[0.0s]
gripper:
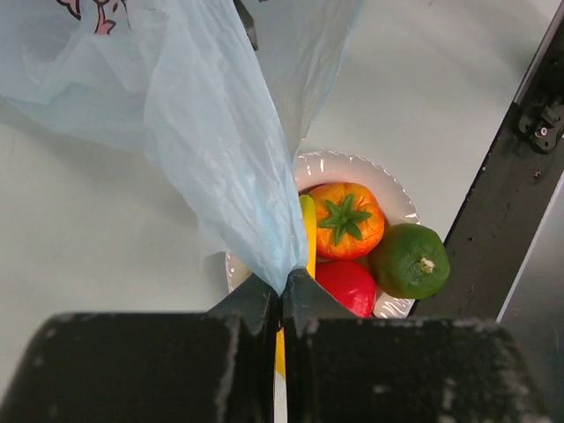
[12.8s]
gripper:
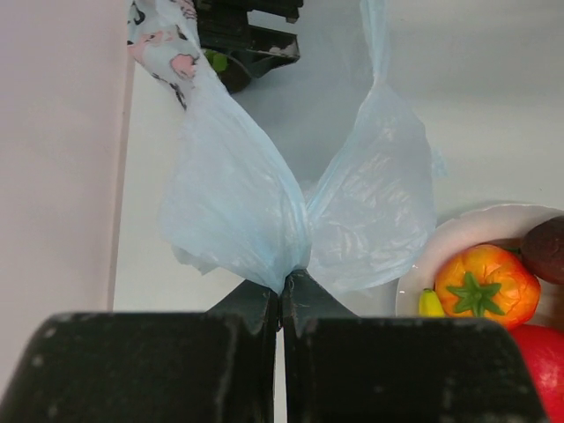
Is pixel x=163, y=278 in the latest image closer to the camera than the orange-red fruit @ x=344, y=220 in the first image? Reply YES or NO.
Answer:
NO
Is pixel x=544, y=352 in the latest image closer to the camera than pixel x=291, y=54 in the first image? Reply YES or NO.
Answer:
YES
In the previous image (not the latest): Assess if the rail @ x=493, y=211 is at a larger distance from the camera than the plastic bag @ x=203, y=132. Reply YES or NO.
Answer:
YES
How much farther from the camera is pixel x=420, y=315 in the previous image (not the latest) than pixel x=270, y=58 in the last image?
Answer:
9.5 cm
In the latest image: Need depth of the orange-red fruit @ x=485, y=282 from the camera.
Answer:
28.2 cm
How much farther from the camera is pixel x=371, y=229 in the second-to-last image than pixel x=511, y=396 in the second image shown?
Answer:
27.1 cm
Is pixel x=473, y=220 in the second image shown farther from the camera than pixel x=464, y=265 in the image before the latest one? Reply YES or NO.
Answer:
NO
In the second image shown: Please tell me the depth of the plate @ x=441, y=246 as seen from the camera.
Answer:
33.4 cm
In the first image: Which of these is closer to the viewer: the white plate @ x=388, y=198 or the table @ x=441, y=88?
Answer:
The white plate
